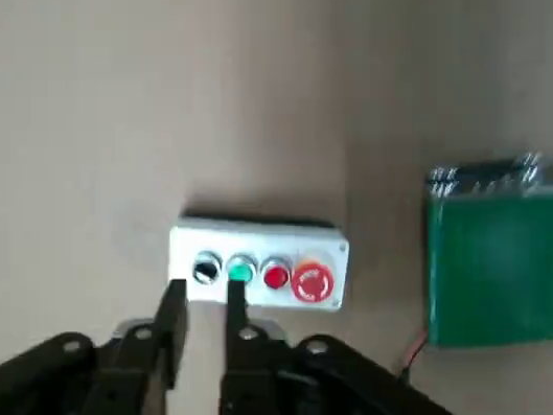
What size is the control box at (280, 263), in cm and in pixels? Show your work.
Actual size ≈ 17.0 cm
Opposite edges: (169, 255), (346, 269)
Apparent size = sqrt((346 - 169)^2 + (269 - 255)^2) = 178 px
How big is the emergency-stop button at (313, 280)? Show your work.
Actual size ≈ 3.7 cm
Opposite edges: (313, 261), (313, 302)
Apparent size = 302 - 261 = 41 px
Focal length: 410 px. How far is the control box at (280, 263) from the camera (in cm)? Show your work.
Distance = focal length * actual size / apparent size = 410 * 17.0 / 178 = 39.2 cm
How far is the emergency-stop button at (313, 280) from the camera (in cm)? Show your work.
Distance = focal length * actual size / apparent size = 410 * 3.7 / 41 = 37.0 cm
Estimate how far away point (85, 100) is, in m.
0.430
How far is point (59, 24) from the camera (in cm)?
41.6
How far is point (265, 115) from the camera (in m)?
0.430
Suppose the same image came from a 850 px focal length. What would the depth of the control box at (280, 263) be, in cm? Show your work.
Distance = focal length * actual size / apparent size = 850 * 17.0 / 178 = 81.2 cm
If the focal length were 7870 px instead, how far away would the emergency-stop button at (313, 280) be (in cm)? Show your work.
Distance = focal length * actual size / apparent size = 7870 * 3.7 / 41 = 710.2 cm
